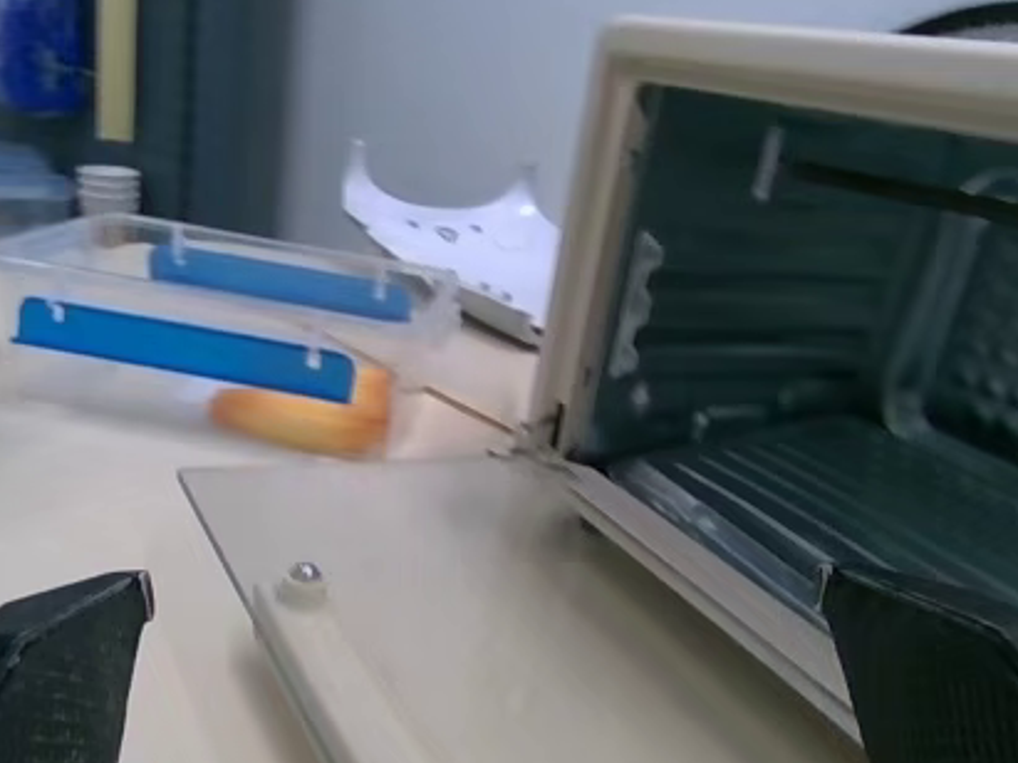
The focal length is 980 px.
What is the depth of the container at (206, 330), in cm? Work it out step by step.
Physical size ≈ 18.4 cm
Opposite edges: (4, 295), (424, 368)
Apparent size = √((424 − 4)² + (368 − 295)²) = 426 px
Distance from the camera = focal length × physical size / apparent size = 980 × 18.4 / 426 = 42.3 cm
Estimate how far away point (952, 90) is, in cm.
23.3
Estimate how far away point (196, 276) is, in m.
0.543
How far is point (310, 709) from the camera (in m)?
0.246
